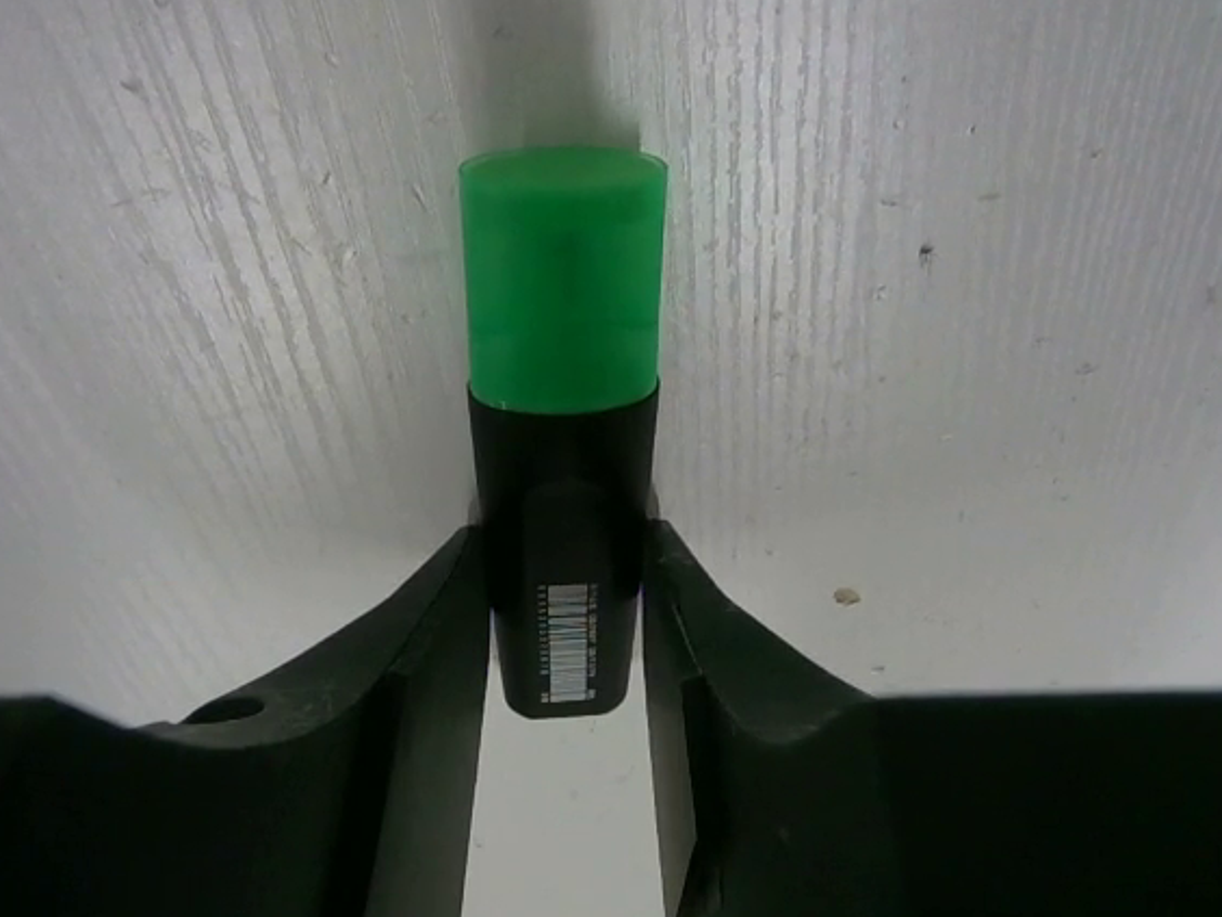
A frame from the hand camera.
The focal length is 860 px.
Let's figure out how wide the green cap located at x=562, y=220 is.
1.0 inches
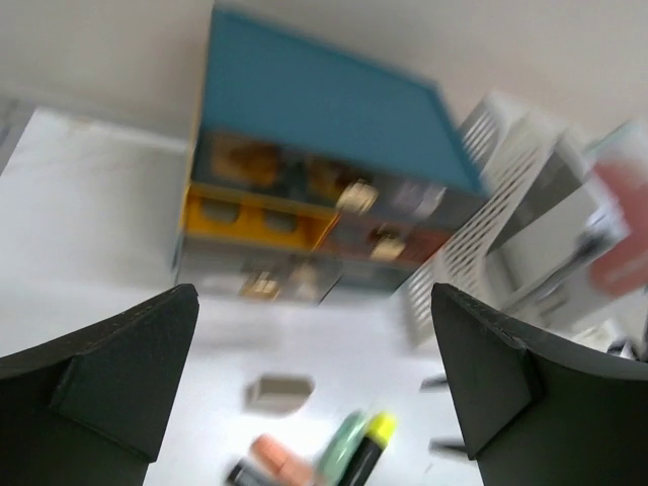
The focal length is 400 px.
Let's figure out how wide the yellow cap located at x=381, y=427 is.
1.2 inches
